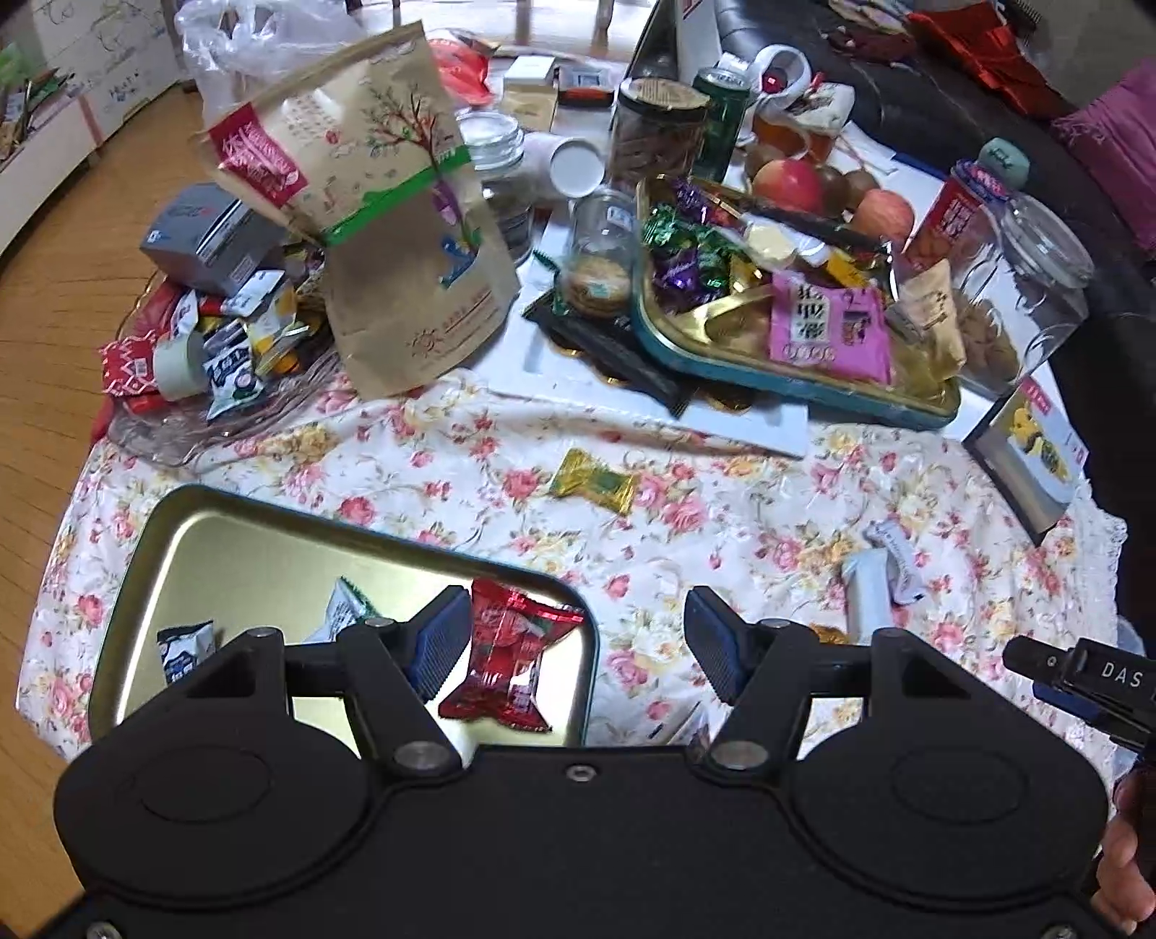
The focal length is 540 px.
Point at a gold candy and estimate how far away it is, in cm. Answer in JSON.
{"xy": [597, 488], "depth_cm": 33.2}
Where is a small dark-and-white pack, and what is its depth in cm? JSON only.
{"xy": [185, 647], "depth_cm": 24.1}
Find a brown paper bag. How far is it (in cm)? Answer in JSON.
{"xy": [391, 232], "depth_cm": 29.3}
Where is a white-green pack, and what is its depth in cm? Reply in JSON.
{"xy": [340, 607], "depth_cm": 26.6}
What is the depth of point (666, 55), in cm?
40.5
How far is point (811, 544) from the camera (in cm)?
33.7
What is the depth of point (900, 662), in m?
0.077
